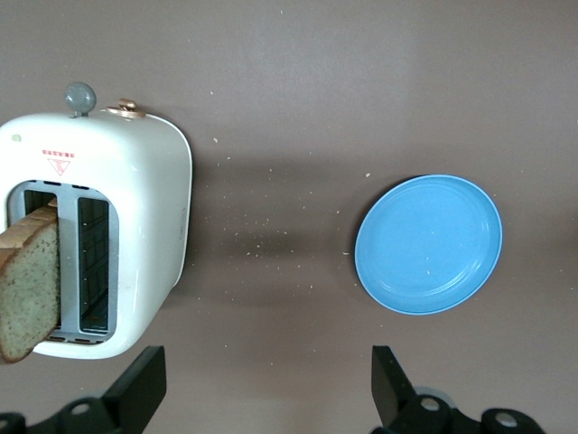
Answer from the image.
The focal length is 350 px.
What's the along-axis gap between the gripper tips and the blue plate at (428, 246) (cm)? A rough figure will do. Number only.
32
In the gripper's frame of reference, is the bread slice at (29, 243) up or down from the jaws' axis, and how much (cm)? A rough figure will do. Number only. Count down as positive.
-4
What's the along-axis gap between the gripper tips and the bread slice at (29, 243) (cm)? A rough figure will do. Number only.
10
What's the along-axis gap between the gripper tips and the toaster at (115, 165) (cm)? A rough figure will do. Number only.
12
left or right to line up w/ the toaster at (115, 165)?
left
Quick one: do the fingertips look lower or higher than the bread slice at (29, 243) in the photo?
lower
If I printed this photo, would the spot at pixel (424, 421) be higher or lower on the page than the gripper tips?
lower
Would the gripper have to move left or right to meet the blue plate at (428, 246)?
right
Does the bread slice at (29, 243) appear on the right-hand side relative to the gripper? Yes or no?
no
